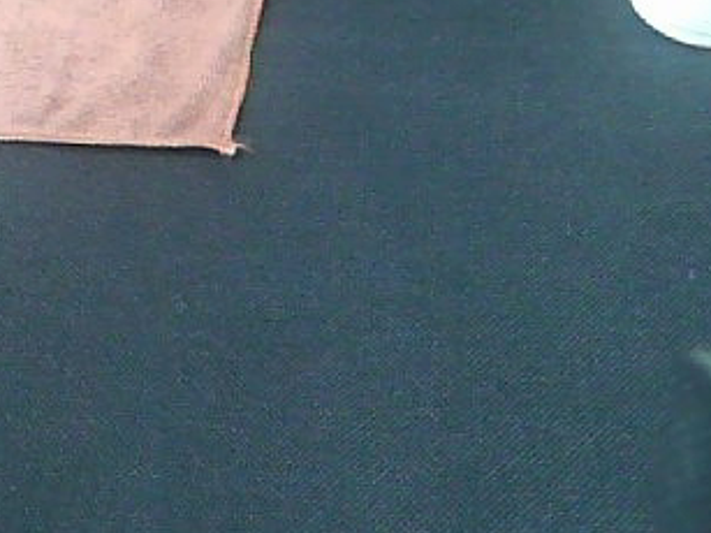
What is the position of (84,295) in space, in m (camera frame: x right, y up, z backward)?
(-0.096, -0.010, -0.407)

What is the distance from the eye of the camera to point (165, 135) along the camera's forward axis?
0.446 metres

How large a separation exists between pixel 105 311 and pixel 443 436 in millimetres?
124

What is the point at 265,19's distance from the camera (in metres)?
0.480

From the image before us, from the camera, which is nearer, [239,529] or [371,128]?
[239,529]

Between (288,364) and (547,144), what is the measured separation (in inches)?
5.27

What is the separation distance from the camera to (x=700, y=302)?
0.407 m

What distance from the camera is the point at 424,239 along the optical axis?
1.378 ft

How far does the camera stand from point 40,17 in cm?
48.1

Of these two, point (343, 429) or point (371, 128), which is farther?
point (371, 128)

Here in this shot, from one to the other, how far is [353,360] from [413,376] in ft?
0.068

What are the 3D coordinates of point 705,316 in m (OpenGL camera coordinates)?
(0.117, -0.016, -0.404)

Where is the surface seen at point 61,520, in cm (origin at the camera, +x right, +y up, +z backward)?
(-9.1, -7.8, -36.5)

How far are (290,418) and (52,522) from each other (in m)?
0.081

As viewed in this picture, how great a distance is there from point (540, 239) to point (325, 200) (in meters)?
0.079

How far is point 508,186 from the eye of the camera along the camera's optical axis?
1.421 ft

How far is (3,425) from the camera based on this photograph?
38.1 centimetres

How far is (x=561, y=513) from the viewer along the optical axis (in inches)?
14.44

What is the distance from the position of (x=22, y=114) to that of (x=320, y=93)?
120 mm

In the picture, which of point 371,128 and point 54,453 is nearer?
point 54,453

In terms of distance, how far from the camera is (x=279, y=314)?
404 millimetres
